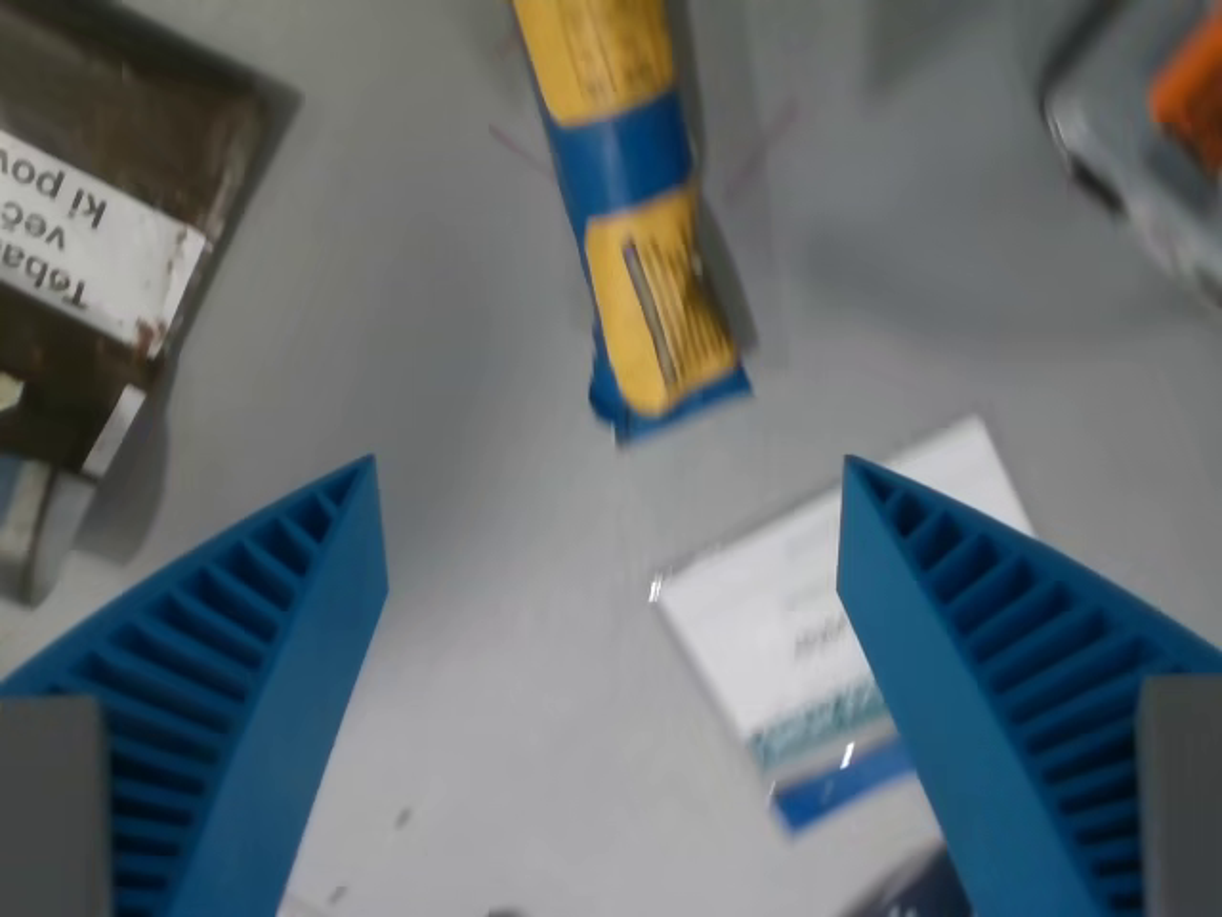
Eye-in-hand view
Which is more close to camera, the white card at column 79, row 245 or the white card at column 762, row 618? white card at column 79, row 245
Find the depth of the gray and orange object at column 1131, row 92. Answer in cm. 26.8
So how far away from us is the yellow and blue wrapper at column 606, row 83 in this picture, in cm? 25.3
